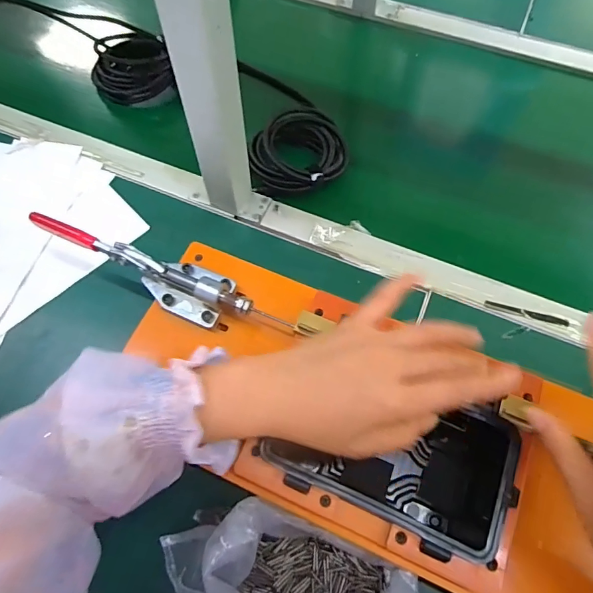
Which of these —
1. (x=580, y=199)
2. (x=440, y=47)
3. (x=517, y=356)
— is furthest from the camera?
(x=580, y=199)

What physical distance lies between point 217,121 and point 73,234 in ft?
0.54

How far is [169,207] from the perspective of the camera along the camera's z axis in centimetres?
53.1

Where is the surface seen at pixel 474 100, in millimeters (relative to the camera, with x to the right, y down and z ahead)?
(649, -714, 1552)

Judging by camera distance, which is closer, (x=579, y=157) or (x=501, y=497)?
(x=501, y=497)

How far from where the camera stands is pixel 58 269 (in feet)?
1.66

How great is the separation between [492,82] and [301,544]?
1.63 meters

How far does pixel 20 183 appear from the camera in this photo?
0.54 metres

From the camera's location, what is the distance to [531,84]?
1.47 metres

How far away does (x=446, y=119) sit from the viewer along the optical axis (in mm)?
1609

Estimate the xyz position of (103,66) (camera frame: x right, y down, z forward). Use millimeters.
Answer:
(-273, -325, 603)

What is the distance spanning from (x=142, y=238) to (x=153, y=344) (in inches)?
7.46

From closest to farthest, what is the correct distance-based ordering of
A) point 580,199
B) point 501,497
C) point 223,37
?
point 501,497, point 223,37, point 580,199

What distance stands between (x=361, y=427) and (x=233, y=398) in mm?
83

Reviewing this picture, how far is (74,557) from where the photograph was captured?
0.28m

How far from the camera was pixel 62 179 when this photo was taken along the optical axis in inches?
21.31

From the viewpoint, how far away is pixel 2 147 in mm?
566

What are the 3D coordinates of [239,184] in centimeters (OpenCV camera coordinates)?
(-6.6, -12.9, 49.3)

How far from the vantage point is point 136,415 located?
0.28 metres

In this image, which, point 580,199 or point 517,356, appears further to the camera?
point 580,199

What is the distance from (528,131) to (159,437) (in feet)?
5.73

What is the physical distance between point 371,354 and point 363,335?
0.050 feet

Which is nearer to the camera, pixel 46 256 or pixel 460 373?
pixel 460 373
